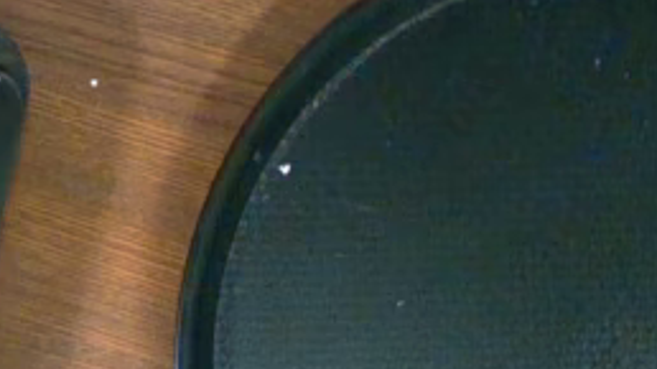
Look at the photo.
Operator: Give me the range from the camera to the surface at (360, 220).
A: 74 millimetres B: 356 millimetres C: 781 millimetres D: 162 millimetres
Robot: B
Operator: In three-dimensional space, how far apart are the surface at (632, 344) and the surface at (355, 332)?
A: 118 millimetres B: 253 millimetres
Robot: A
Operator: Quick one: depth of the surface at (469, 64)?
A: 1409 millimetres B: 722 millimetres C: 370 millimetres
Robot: C
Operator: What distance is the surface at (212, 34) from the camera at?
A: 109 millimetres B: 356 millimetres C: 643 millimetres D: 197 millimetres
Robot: B
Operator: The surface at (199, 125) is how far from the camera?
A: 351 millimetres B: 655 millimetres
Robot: A
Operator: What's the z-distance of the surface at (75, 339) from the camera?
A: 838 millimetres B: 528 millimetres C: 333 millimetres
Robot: C
